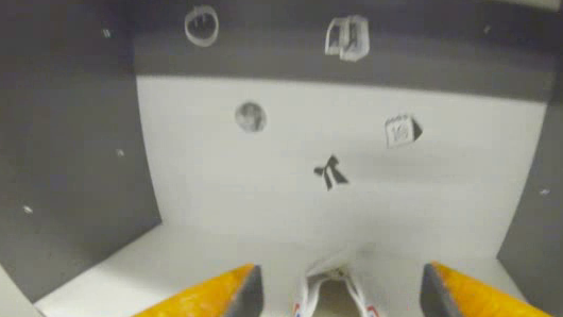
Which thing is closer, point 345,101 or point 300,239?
point 345,101

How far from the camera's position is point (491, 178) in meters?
0.30

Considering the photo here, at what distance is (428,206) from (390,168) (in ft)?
0.22

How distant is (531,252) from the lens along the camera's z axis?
25.4 cm

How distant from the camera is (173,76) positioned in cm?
35.3

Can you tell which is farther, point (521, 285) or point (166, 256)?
point (166, 256)

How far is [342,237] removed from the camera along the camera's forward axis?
0.38 m

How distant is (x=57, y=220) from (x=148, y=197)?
0.15 metres

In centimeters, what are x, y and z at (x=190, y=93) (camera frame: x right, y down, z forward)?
(-10.1, -7.8, 35.6)

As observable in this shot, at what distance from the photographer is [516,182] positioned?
296 millimetres

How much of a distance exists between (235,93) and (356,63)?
0.13 meters

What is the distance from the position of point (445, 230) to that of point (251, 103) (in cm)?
26.5

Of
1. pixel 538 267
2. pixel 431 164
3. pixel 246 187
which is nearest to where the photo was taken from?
pixel 538 267

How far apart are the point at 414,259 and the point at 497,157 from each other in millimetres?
171

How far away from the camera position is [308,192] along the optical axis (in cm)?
36.9

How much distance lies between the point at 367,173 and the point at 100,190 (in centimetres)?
29.1

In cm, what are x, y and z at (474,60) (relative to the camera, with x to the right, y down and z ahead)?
(17.4, -10.2, 26.3)

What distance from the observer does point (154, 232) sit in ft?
1.38

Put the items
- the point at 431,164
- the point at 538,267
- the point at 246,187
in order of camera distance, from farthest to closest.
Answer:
the point at 246,187
the point at 431,164
the point at 538,267

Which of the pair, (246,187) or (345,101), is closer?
(345,101)

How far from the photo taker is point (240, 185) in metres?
0.39

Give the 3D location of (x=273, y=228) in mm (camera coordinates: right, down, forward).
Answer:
(-11, 95, 404)

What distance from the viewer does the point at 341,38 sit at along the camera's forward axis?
0.29m
